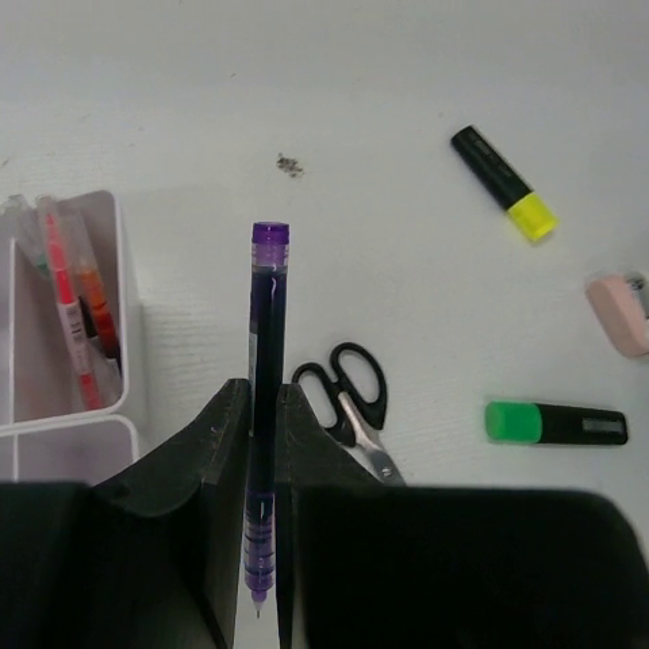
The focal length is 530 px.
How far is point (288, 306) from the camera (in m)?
0.360
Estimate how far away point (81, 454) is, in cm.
28.3
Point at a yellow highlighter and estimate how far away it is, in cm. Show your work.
Location: (534, 219)
Endpoints: (461, 131), (547, 234)
Apparent size = √((547 - 461)² + (234 - 131)²) = 134 px
True size ≈ 10.3 cm
Distance from the camera = focal length × true size / apparent size = 530 × 10.3 / 134 = 40.7 cm
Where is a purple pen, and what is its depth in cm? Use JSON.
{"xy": [269, 244], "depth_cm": 12.7}
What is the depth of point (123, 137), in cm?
37.5
